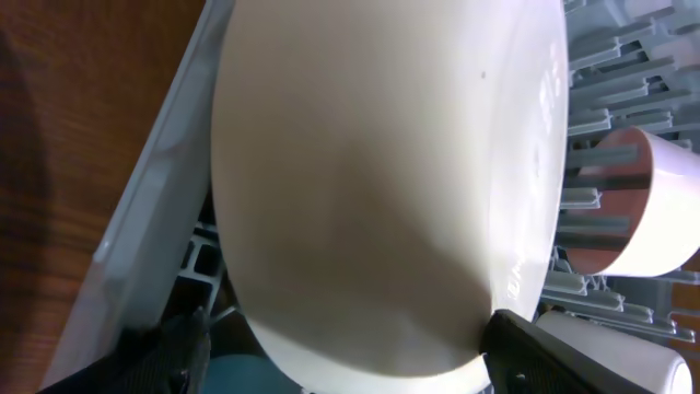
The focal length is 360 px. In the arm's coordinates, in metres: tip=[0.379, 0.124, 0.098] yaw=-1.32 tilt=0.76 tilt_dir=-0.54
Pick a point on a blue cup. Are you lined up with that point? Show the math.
Blue cup: at (236, 371)
Going straight down, the gripper lands at: (346, 326)
Error right in the image: about -0.002 m
Error up in the image: about -0.042 m
Image right, in the arm's axes = (cos(yaw), sin(yaw)) = (cos(-1.32), sin(-1.32)) = (0.248, -0.969)
Image up, in the arm's axes = (-sin(yaw), cos(yaw)) = (0.969, 0.248)
Move = error right * image right + error up * image up = -0.002 * (0.248, -0.969) + (-0.042) * (0.969, 0.248) = (-0.041, -0.008) m
New position = tip + move = (0.379, 0.124) + (-0.041, -0.008) = (0.338, 0.116) m
Length of the move = sqrt((-0.041)^2 + (-0.008)^2) = 0.042 m
Lined up (within 0.02 m)? 0.042 >= 0.02, so no
